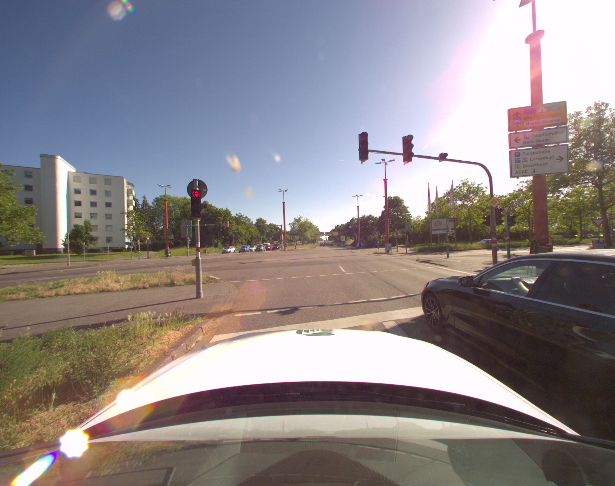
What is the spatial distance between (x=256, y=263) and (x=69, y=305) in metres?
12.4

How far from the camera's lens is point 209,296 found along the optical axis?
7.00m

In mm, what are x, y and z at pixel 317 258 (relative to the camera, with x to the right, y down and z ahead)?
(562, 1639, 22481)

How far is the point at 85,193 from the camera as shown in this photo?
175ft

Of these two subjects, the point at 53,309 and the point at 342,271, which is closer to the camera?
the point at 53,309

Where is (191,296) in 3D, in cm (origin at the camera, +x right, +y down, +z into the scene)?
(-372, 166, 710)

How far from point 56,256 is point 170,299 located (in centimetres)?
5596

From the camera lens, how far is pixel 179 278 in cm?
953

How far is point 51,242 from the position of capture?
156ft

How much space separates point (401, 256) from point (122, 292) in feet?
71.5

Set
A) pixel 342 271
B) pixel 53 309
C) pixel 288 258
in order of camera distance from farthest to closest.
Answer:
pixel 288 258 → pixel 342 271 → pixel 53 309

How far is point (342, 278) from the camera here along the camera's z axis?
1011cm

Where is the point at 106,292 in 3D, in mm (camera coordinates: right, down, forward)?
(-7521, 1825, 8437)

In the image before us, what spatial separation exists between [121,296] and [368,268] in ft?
36.7

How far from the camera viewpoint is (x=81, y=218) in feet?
174

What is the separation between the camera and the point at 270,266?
15.9m

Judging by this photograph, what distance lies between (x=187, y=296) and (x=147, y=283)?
337cm

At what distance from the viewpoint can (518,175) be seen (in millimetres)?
9658

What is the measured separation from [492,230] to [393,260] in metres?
62.3

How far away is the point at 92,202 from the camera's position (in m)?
54.1

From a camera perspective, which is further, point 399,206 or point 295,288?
point 399,206

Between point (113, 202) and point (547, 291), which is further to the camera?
point (113, 202)

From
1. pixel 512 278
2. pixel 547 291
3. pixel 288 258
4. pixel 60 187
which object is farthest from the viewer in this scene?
pixel 60 187
